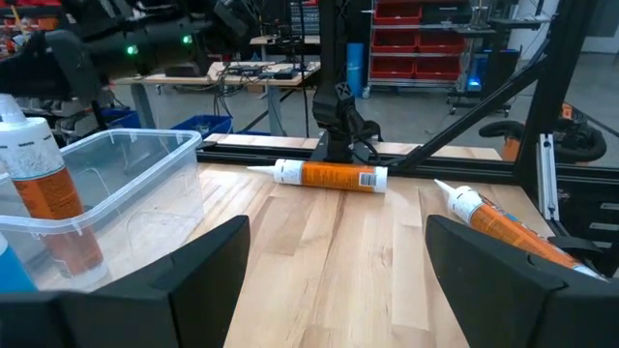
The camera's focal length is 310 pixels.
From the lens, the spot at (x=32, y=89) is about 28.2 centimeters away.
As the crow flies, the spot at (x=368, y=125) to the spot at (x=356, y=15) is 388.7 centimeters.
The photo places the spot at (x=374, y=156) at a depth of 69.2 centimeters.
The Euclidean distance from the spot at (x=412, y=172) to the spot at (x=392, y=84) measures 412.4 centimeters.
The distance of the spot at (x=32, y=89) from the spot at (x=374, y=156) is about 56.9 centimeters.
